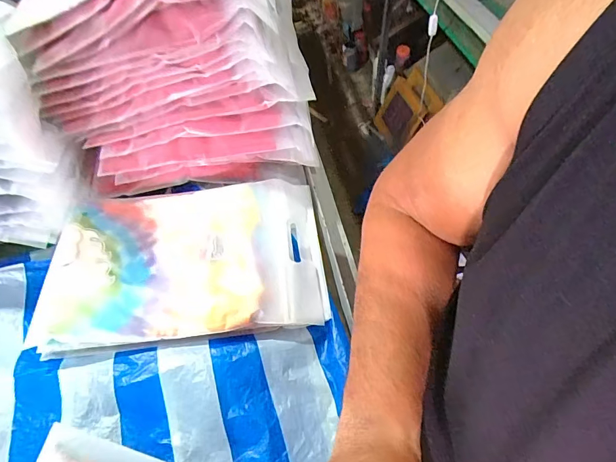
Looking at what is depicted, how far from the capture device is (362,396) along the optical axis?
28.7cm

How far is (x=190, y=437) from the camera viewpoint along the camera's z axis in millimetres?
438

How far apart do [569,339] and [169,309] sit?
0.44m

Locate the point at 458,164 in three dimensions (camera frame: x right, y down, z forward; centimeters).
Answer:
(10.7, -4.7, 27.9)

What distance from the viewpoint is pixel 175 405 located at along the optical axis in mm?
456

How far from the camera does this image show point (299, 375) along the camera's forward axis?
475mm

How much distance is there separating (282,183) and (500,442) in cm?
46.4

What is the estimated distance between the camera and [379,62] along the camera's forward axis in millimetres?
2020

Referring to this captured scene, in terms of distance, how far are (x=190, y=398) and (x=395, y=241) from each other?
306mm

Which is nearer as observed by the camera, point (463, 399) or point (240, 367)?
point (463, 399)

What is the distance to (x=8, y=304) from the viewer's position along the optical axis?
535 millimetres

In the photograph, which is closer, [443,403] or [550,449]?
[550,449]

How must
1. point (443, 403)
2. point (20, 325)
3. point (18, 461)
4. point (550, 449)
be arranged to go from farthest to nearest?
point (20, 325)
point (18, 461)
point (443, 403)
point (550, 449)

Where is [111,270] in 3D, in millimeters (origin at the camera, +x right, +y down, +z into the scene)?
(-261, 53, 522)

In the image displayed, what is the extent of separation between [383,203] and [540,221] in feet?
0.57

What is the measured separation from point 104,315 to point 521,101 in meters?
0.50

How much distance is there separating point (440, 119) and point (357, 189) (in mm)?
1623

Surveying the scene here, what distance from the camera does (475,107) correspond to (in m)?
0.27

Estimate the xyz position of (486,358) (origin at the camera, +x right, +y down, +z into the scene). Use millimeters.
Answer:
(110, 79, 243)

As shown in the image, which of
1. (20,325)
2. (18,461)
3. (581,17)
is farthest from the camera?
(20,325)

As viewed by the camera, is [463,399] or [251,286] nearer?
[463,399]

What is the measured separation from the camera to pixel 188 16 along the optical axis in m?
0.51

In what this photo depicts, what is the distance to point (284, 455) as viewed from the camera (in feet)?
1.39
